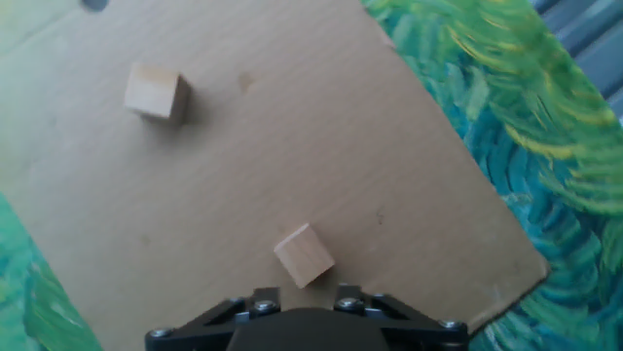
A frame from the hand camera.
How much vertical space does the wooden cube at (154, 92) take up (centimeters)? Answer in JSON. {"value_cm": 3.2}
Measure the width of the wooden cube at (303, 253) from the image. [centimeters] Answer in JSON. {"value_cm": 2.8}
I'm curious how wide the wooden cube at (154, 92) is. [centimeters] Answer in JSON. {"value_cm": 3.9}
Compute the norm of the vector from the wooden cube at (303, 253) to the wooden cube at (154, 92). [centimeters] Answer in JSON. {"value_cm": 14.2}
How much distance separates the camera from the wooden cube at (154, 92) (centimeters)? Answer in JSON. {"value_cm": 28.4}
